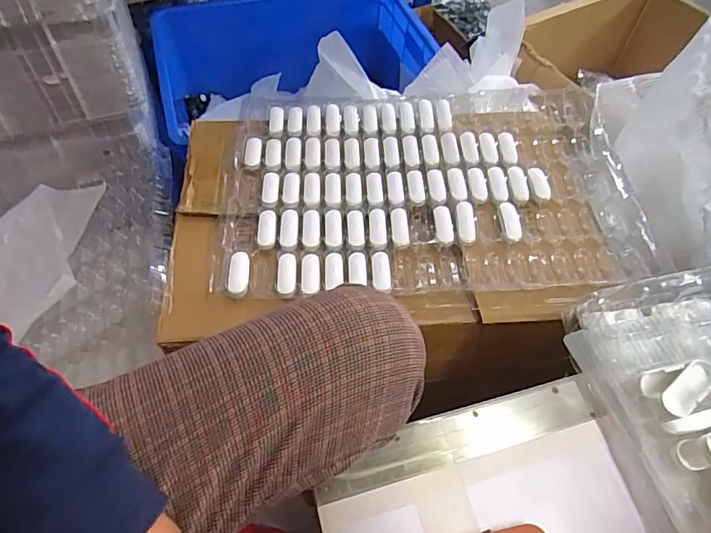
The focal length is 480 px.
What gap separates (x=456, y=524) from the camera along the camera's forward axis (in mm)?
399

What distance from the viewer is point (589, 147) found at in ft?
2.55

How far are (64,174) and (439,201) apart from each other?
0.65 m

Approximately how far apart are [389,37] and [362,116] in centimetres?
54.6

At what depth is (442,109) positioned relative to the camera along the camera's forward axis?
2.674 feet

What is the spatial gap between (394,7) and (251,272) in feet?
2.85

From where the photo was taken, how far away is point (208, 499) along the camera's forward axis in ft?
1.10

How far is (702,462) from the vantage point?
0.39m

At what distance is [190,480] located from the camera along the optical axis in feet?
1.09

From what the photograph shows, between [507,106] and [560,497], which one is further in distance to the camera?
[507,106]

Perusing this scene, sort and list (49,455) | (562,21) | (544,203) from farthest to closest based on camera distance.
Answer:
(562,21) → (544,203) → (49,455)

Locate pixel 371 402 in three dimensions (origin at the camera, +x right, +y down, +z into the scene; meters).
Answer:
(0.012, 0.101, 0.362)

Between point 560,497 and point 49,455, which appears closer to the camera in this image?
point 49,455

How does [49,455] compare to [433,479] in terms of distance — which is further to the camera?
[433,479]

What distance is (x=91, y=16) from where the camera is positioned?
2.239ft

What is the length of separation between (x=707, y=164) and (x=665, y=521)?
509 millimetres

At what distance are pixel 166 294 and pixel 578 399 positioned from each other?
0.48 m

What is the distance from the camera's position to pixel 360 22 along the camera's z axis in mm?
1261

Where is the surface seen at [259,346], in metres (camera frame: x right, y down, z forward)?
(-0.071, 0.059, 0.358)

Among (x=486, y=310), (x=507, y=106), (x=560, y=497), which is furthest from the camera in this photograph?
(x=507, y=106)

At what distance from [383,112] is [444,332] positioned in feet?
1.28

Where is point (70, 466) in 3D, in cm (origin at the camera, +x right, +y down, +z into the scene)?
(-16.0, 11.2, 27.3)

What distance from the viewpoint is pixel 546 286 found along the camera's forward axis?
60.9 cm
